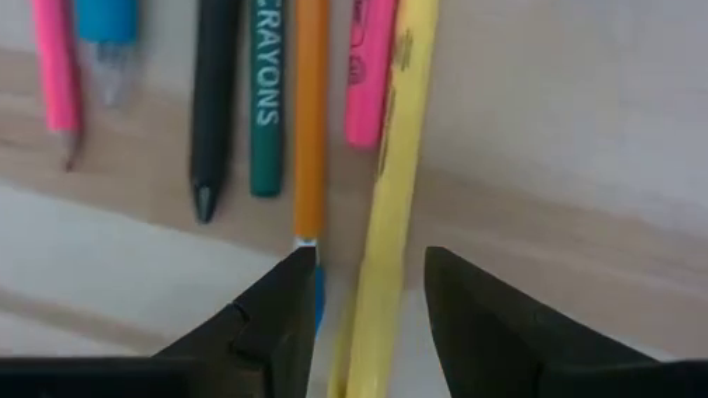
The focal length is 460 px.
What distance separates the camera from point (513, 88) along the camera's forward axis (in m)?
0.113

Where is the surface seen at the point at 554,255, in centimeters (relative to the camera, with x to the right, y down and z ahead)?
(5.3, 1.5, 12.5)

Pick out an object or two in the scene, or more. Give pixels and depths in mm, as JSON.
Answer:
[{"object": "green crayon", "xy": [267, 65], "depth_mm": 107}, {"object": "black pen", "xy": [215, 72], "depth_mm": 109}, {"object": "yellow marker", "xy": [386, 198], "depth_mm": 118}, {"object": "pink highlighter", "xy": [372, 35], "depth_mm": 105}, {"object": "orange pencil", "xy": [311, 79], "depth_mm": 109}, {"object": "pink pencil", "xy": [51, 35], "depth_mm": 108}]

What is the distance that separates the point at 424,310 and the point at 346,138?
5.4 cm

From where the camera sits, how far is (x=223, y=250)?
0.421 feet

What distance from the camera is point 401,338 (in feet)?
0.440

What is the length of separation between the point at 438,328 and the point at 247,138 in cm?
6.5

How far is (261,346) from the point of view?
61mm

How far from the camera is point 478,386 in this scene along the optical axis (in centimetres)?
7.9

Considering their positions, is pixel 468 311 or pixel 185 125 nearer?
pixel 468 311

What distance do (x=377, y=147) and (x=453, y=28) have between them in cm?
3.4

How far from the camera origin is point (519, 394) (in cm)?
6.7

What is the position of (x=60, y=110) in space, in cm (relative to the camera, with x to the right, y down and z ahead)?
(-7.7, -2.3, 11.4)

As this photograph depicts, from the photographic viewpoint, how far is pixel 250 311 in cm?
7.1

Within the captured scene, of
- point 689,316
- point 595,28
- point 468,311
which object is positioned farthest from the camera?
point 689,316

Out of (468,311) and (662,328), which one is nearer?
(468,311)

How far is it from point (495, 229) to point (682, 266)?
0.050m

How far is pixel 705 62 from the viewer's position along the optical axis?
109 millimetres
